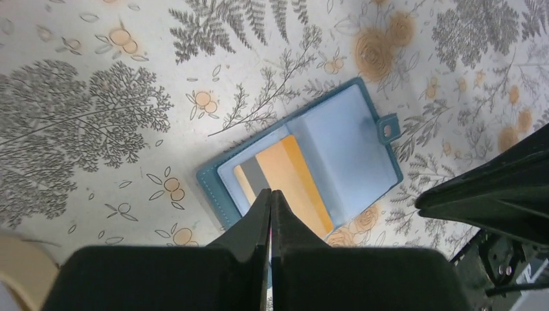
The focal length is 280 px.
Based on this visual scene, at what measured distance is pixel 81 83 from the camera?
161mm

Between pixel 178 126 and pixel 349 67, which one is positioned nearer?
pixel 178 126

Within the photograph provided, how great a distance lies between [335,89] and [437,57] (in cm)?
12.8

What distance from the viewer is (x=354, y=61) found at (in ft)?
0.768

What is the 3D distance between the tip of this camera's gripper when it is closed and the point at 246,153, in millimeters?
49

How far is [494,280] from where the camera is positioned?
12.58 inches

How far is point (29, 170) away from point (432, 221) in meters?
0.332

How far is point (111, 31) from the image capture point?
16.5 cm

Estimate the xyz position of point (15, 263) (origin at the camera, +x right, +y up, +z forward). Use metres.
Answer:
(-0.126, -0.051, 0.134)

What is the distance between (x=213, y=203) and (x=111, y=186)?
0.063 m

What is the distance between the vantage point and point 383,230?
25.9cm

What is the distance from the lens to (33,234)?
157 mm

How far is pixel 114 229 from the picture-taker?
17.2 cm

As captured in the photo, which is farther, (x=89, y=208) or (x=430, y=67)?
(x=430, y=67)

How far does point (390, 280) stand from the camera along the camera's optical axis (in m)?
0.031

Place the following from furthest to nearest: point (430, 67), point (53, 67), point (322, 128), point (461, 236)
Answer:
point (461, 236), point (430, 67), point (322, 128), point (53, 67)

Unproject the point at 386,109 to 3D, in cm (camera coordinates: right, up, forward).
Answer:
(10.0, 4.4, 25.1)

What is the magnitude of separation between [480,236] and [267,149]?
0.282 m

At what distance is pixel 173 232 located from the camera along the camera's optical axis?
0.611ft

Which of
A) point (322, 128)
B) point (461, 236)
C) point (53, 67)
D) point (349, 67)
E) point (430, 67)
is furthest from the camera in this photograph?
point (461, 236)

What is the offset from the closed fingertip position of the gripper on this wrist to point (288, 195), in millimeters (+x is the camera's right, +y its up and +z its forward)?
(11, -8, 56)

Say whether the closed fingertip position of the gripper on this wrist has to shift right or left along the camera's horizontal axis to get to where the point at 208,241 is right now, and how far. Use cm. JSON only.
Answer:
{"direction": "left", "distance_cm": 4.6}

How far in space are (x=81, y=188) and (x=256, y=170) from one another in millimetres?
106

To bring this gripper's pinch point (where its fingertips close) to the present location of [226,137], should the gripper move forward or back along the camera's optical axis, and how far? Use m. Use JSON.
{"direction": "forward", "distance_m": 0.047}

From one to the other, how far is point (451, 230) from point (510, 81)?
18.9 centimetres

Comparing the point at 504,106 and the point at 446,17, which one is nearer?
the point at 446,17

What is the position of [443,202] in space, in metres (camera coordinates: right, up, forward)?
(0.094, -0.025, 0.154)
